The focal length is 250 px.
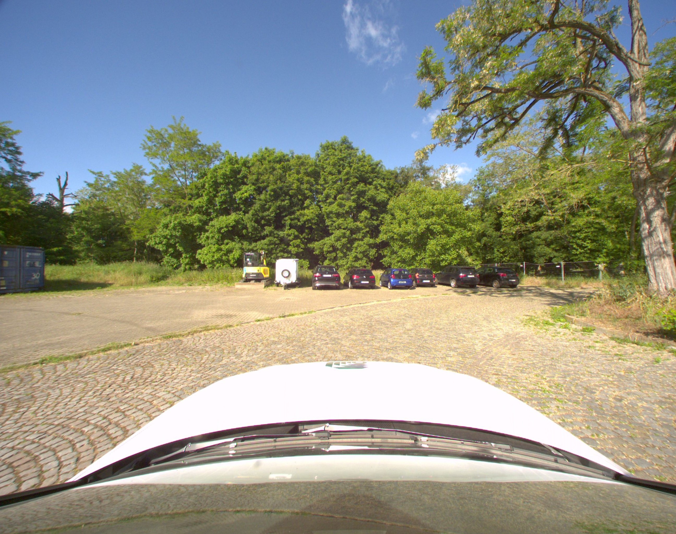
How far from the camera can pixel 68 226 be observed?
26218mm

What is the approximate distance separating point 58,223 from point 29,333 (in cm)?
2902

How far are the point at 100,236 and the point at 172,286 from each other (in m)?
43.3

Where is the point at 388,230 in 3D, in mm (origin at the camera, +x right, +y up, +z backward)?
(5147, 3949, -28551)

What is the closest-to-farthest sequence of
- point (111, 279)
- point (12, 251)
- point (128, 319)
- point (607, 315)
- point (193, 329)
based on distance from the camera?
point (193, 329) → point (607, 315) → point (128, 319) → point (12, 251) → point (111, 279)

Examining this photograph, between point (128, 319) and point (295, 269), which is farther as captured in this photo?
point (295, 269)

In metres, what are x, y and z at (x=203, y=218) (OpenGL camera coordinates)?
(-15.60, 5.13, -28.24)

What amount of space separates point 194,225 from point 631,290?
3203 cm

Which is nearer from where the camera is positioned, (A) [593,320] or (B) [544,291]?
(A) [593,320]

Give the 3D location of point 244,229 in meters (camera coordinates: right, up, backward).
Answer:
(-12.20, 4.37, -31.31)

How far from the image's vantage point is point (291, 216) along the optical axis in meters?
29.5

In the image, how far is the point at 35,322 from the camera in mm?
7029

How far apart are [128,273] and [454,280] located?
81.2ft

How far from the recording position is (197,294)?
1362cm

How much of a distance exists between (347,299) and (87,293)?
14388 mm

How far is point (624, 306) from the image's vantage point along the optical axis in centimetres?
641

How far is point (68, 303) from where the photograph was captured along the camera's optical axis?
10.4 meters

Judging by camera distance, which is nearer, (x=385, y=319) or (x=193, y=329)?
(x=193, y=329)

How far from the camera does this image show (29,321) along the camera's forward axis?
725 centimetres

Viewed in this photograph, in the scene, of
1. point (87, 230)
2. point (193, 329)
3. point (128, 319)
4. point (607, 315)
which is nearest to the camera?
point (193, 329)

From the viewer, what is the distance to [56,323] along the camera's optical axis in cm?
700

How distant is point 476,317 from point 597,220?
1598 centimetres

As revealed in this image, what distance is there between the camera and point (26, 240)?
1108 inches
